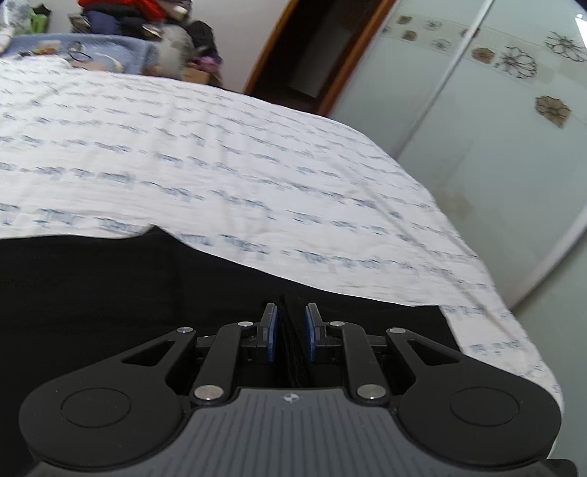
Next: the surface at 423,293 or the black pants seen at 107,294, which is closer to the camera?
a. the black pants seen at 107,294 b. the surface at 423,293
Answer: a
Guess how far the dark doorway seen at 315,60 is from the lens.
a. 70.0 in b. 478.0 in c. 132.8 in d. 252.0 in
Answer: c
dist the black pants seen at 107,294 to the dark doorway seen at 315,60?
a. 91.9 in b. 292.4 in c. 163.9 in
Answer: c
Depth estimate for the surface at 287,290, please.
a. 4.7 in b. 8.5 in
Answer: b
Camera distance of the surface at 438,312?
a. 11.2 in b. 17.1 in
Answer: a
At what distance from the camera does the surface at 77,343 appear?
a. 4.4 in b. 2.1 in
Answer: a
What depth does the camera see the surface at 111,117 at?
a. 2.5 in b. 5.5 in c. 12.0 in
Answer: c
